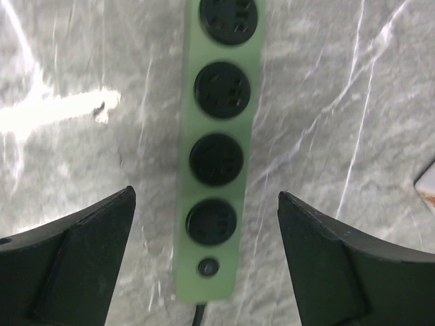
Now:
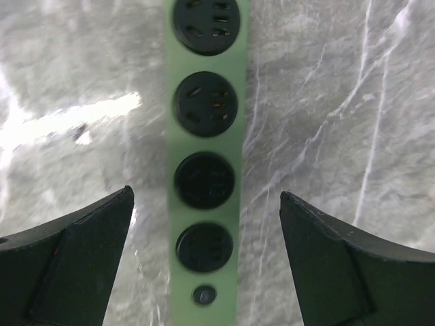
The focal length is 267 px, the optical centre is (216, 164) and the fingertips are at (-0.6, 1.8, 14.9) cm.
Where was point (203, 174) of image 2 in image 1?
[216, 153]
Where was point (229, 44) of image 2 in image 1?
[246, 39]
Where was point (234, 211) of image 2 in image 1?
[241, 189]
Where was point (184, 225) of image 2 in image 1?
[195, 200]
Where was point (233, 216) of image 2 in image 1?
[239, 194]
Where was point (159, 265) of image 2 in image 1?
[163, 241]
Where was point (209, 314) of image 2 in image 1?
[212, 286]
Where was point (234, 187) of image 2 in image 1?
[242, 166]
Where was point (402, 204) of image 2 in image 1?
[378, 194]
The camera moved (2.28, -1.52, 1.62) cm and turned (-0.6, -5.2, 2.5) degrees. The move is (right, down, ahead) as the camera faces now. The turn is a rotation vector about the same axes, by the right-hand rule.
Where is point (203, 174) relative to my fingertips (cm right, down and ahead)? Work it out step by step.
Same point in image 1: (216, 153)
Lens distortion: small
Corrected for the turn = (216, 153) rotated by (0.6, 5.2, -2.5) degrees = (240, 150)
Parallax in x = 240 - 203 = 37 px
Pixels from centre = 240 - 216 = 24 px
Depth = (focal length · move right - pixels from centre · move ahead) / parallax = (267 · 2.28 - 24 · 1.62) / 37 = (608.76 - 38.88) / 37 = 569.88 / 37 = 15.4 cm
Right of the camera = (x - centre x) · depth / focal length = (203 - 216) · 15.4 / 267 = -0.7 cm
Down from the camera = (y - centre y) · depth / focal length = (174 - 164) · 15.4 / 267 = 0.6 cm
Offset = (right, down, depth) - fingertips = (-0.7, 0.6, 15.4) - (-0.6, 1.8, 14.9) = (-0.1, -1.2, 0.5) cm
Would closing now pinch that exact spot? maybe
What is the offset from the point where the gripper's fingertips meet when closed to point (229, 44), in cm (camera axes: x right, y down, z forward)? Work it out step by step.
Same point in image 1: (246, 39)
Lens distortion: small
Corrected for the turn = (246, 39) rotated by (0.6, 5.2, -2.5) degrees = (265, 32)
Parallax in x = 265 - 229 = 36 px
Pixels from centre = 265 - 216 = 49 px
Depth = (focal length · move right - pixels from centre · move ahead) / parallax = (267 · 2.28 - 49 · 1.62) / 36 = (608.76 - 79.38) / 36 = 529.38 / 36 = 14.7 cm
Right of the camera = (x - centre x) · depth / focal length = (229 - 216) · 14.7 / 267 = 0.7 cm
Down from the camera = (y - centre y) · depth / focal length = (44 - 164) · 14.7 / 267 = -6.6 cm
Offset = (right, down, depth) - fingertips = (0.7, -6.6, 14.7) - (-0.6, 1.8, 14.9) = (1.3, -8.4, -0.2) cm
Would closing now pinch that exact spot? no
